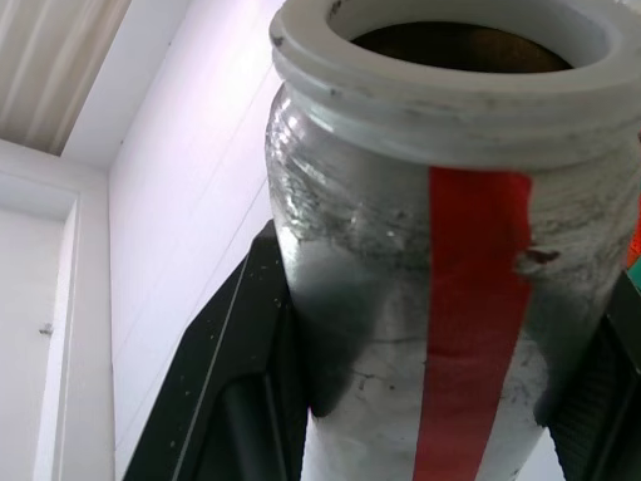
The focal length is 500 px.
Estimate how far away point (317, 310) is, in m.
0.062
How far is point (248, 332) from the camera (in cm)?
6.1
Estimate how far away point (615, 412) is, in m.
0.061
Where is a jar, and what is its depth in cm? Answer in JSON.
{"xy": [471, 354], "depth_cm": 5.9}
